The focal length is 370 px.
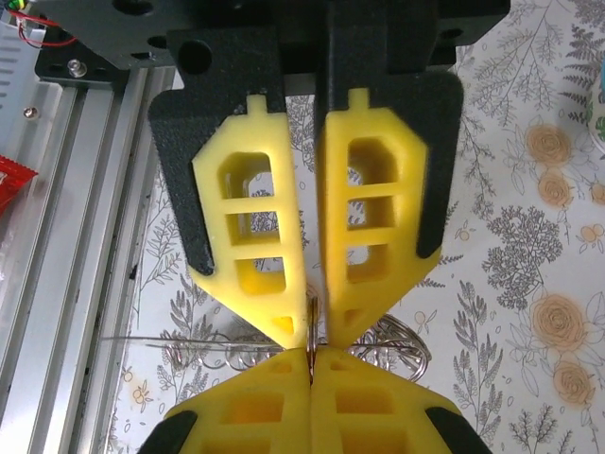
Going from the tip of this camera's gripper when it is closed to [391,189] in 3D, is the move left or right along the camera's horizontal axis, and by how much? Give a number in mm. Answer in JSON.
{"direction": "right", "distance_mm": 17}

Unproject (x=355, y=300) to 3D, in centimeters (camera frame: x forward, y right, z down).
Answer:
(8.8, 1.2, 1.7)

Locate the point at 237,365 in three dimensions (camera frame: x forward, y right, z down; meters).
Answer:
(0.248, -0.046, 0.094)

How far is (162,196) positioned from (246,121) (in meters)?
0.23

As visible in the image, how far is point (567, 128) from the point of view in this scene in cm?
31.7

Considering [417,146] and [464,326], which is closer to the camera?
[417,146]

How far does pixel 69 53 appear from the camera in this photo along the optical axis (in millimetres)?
297

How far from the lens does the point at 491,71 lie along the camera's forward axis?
32.9cm

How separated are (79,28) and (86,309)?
234mm

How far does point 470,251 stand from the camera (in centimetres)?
28.1

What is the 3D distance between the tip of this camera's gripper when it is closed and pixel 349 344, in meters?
0.01

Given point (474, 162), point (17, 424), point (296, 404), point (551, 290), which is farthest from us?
point (474, 162)

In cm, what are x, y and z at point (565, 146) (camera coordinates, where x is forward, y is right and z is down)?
(31.1, 22.2, -6.9)

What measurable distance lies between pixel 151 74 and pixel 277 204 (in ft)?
0.97

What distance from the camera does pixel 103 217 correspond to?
273 millimetres

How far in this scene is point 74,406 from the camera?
23.6 centimetres

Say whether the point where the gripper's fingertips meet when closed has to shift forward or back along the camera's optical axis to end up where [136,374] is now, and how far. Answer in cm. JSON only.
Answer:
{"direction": "forward", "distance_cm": 15.0}

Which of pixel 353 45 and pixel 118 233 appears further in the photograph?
pixel 118 233

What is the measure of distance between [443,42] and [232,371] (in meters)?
0.23

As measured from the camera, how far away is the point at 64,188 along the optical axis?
27.7cm

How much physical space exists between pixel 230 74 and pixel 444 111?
42mm

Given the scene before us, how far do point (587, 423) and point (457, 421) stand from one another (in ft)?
0.91

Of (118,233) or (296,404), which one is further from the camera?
(118,233)

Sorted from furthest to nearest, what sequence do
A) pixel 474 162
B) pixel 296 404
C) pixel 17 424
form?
1. pixel 474 162
2. pixel 17 424
3. pixel 296 404

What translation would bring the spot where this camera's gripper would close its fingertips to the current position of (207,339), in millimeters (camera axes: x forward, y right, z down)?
(159, -68, 41)

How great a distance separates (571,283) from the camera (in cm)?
27.8

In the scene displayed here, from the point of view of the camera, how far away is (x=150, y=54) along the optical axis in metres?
0.08
